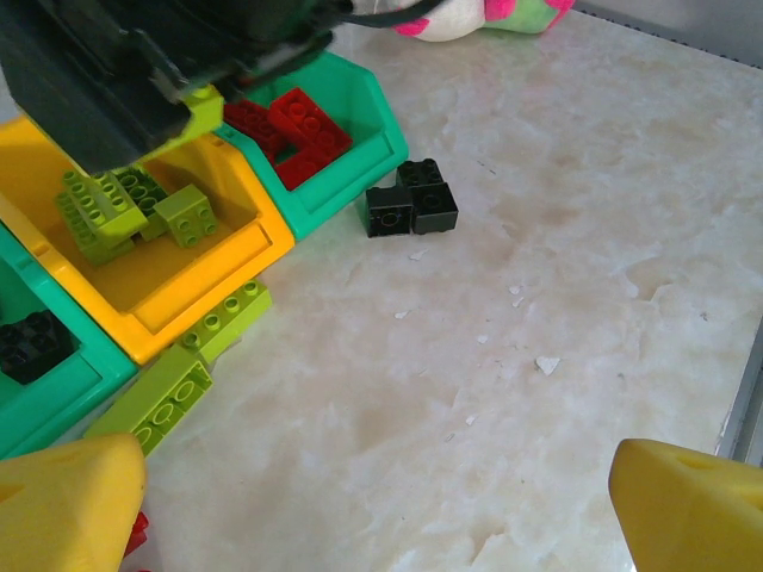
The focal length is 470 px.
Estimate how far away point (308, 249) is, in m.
0.344
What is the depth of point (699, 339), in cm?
30.3
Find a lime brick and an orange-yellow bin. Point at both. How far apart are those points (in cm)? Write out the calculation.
Lime brick: at (212, 334), depth ≈ 28.0 cm
Orange-yellow bin: at (138, 321), depth ≈ 25.3 cm
Difference across the image ≈ 3.3 cm
Depth difference = 28.0 - 25.3 = 2.7 cm
Straight-line distance = sqrt(difference across the image^2 + depth difference^2) = sqrt(3.3^2 + 2.7^2) = 4.3 cm
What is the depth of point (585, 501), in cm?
24.6
